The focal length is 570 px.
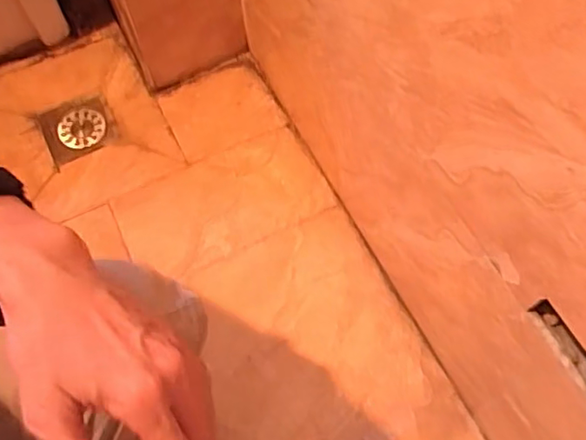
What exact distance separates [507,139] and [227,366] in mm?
483

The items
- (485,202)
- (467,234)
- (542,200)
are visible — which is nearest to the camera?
(542,200)

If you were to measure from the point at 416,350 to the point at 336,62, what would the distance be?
380mm

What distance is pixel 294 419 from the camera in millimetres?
712

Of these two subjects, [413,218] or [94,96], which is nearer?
[413,218]

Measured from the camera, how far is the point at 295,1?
2.146 ft

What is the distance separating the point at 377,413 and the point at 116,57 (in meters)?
0.693

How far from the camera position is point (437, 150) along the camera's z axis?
1.627 ft

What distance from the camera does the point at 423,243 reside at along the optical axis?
1.999 feet

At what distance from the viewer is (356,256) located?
0.799m

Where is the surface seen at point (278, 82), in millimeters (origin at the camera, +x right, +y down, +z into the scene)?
(-23, -221, 920)

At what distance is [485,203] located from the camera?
45.8 cm

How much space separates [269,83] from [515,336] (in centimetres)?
58.2

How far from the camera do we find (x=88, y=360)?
0.287 metres

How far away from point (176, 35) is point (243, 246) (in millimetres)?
328

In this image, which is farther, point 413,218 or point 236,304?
point 236,304

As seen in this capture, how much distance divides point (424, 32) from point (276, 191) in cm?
45.1

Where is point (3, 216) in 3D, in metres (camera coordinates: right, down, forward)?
(-0.163, -0.002, 0.322)

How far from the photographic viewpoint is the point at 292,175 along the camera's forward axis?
86.4 cm

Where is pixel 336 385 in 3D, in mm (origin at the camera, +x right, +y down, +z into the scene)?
(54, 210, 726)

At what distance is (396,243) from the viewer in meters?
0.696

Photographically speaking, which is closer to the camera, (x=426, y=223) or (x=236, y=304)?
(x=426, y=223)

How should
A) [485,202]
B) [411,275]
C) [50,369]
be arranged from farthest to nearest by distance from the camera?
1. [411,275]
2. [485,202]
3. [50,369]
